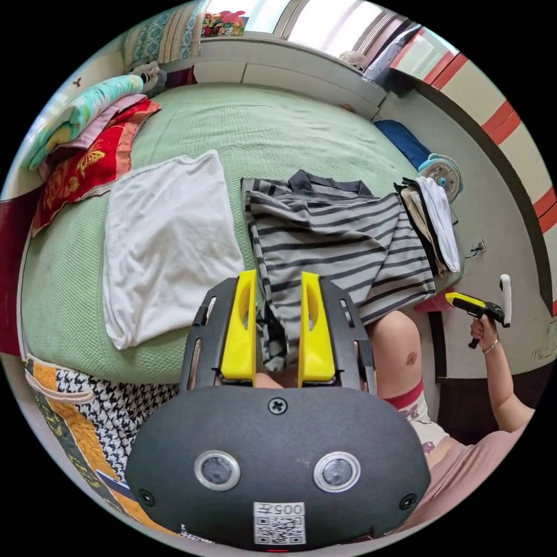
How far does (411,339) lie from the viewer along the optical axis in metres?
0.336

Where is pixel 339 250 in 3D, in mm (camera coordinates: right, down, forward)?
(150, -79, 394)

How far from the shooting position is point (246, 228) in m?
0.349

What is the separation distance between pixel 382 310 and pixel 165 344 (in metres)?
0.517

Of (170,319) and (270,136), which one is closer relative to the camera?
(170,319)

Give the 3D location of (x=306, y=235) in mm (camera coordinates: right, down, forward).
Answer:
(61, -108, 367)

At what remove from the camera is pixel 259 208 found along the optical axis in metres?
0.328

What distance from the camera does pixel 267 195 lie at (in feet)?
1.101

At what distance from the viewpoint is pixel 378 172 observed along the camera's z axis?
2.020 ft

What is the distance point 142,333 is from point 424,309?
184.9 centimetres

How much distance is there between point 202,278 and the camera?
0.972ft

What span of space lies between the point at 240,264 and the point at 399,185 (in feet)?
2.723

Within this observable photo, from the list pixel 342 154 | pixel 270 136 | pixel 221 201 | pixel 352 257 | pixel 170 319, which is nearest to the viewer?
pixel 170 319

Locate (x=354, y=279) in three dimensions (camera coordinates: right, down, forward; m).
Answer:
(0.186, -0.004, 0.385)

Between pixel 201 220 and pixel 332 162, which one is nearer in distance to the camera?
pixel 201 220

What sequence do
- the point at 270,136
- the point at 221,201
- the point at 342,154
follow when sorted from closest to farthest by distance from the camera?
the point at 221,201 → the point at 270,136 → the point at 342,154

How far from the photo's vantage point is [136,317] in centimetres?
23.2

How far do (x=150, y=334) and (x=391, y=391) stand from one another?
61.1cm

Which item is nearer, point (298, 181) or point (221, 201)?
point (221, 201)

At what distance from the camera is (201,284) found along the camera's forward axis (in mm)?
296

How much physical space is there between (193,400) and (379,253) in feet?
1.679

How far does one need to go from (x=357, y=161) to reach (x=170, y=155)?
76.4 centimetres

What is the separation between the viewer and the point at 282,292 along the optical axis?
324 mm
